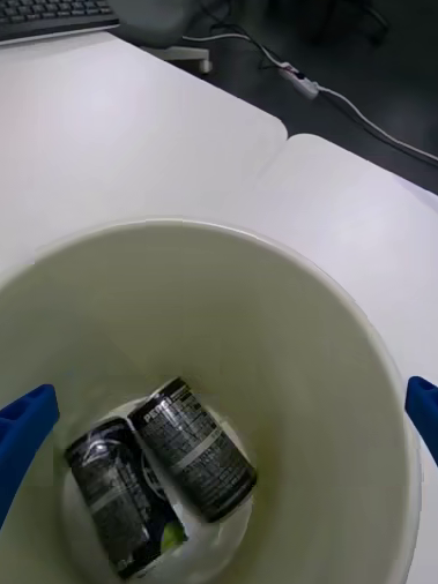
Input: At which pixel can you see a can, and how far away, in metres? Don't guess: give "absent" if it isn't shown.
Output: x=192, y=449, 0.317m
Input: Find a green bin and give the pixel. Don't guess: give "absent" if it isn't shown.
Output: x=342, y=358
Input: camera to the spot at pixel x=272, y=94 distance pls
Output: 1.987m.
